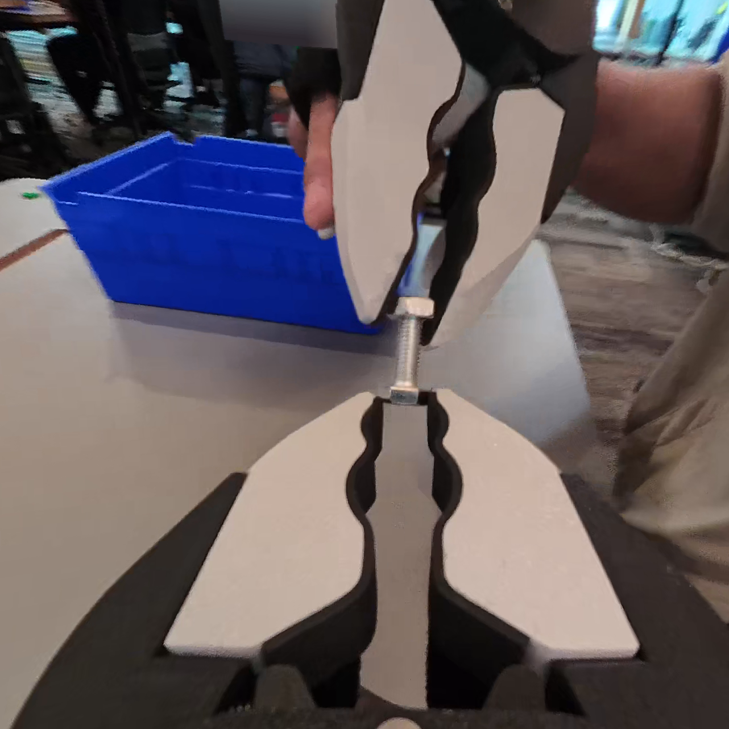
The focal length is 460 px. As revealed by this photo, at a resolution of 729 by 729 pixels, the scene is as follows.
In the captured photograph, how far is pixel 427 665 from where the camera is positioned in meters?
0.200

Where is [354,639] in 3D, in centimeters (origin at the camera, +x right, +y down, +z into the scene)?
(-0.1, 4.4, 6.8)

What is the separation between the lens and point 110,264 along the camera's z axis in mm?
446

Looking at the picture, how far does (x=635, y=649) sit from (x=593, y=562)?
15mm

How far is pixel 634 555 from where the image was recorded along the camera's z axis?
0.224 feet

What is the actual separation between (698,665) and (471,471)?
48mm

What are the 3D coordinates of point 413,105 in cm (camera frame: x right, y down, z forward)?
(1.5, -6.9, 13.7)

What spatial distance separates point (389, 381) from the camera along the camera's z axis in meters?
0.382

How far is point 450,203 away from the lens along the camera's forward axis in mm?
176

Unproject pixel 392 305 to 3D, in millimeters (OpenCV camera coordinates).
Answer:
(9, -16, 136)

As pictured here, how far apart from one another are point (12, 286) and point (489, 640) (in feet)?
1.876

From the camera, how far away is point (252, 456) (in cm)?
31.3

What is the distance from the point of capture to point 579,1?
164 mm

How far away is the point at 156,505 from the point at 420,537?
0.528 ft

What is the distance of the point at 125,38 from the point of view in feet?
10.452

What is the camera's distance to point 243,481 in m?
0.092
